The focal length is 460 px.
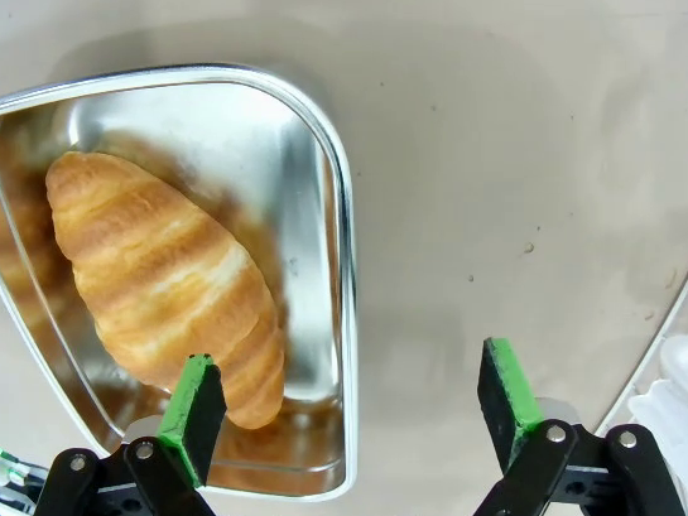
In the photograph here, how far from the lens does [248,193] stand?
16.8 cm

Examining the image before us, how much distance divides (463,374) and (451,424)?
44mm

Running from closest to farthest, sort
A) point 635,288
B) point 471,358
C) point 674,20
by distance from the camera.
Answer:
point 674,20 → point 635,288 → point 471,358

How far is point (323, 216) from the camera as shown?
0.171 m

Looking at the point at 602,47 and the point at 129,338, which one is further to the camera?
the point at 129,338

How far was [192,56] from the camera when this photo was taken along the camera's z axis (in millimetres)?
139

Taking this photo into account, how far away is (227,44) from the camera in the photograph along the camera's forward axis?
137 millimetres

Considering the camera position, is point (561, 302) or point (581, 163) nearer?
point (581, 163)

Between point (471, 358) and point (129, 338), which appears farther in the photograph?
point (471, 358)

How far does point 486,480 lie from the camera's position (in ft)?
0.910

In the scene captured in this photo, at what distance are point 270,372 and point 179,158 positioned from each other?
0.096m

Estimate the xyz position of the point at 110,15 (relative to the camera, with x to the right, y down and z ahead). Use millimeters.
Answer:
(-81, -84, 131)

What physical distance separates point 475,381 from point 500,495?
0.150 m

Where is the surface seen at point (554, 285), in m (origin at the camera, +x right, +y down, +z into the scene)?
(0.089, 0.012, 0.182)

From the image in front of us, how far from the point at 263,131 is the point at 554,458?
132 millimetres

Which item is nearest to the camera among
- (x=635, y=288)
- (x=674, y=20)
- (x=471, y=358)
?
(x=674, y=20)

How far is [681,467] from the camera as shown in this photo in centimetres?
9.3

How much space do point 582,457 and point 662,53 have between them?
0.135 meters

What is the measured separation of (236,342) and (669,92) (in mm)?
187

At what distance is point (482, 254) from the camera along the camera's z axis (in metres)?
0.176

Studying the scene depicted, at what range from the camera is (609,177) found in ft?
0.499

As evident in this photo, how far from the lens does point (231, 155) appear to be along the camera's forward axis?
16.0cm

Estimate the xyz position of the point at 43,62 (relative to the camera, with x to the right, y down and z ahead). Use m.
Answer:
(-0.116, -0.075, 0.140)
